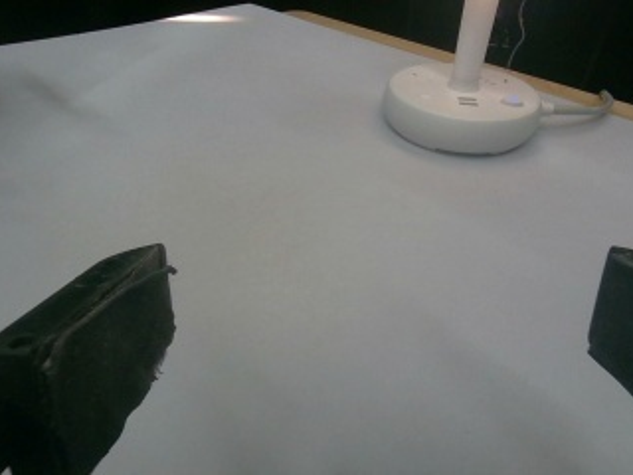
The distance from the camera to point x=323, y=388 is 6.5 in.
In this image, the depth of point x=198, y=149 is roughly 12.1 in.
The actual distance between point x=359, y=42 and point x=323, y=388 is close to 17.7 in.
Comparing how far point x=167, y=109 and point x=125, y=171 are from the camera, the farther is point x=167, y=109.
